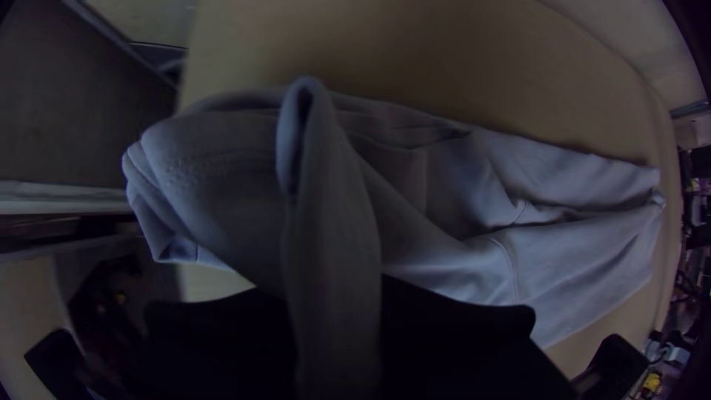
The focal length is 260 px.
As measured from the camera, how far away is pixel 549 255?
0.142 metres

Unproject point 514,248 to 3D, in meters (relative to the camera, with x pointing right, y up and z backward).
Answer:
(0.116, -0.030, -0.139)

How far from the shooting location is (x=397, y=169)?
146 mm

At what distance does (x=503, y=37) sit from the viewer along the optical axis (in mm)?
172

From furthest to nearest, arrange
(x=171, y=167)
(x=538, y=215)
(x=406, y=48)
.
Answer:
1. (x=406, y=48)
2. (x=538, y=215)
3. (x=171, y=167)

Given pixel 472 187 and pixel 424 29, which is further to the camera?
pixel 424 29

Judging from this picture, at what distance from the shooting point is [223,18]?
172mm

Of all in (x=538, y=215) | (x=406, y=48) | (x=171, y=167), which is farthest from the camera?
(x=406, y=48)

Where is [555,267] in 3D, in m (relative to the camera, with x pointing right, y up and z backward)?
(0.168, -0.050, -0.142)

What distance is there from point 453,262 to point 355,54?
159mm

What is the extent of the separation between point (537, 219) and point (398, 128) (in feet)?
0.397

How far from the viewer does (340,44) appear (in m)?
0.171

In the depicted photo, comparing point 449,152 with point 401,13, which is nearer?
point 449,152

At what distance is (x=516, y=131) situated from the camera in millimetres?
167

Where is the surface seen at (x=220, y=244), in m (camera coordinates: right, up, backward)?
(-0.044, -0.016, -0.088)

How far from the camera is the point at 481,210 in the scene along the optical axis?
14.4 cm

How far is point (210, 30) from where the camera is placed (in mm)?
171

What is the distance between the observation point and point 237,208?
89 millimetres

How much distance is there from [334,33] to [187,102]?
0.424ft

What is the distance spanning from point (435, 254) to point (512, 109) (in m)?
0.149

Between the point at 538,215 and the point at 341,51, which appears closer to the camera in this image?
the point at 538,215

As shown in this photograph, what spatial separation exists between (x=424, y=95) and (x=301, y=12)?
128 millimetres
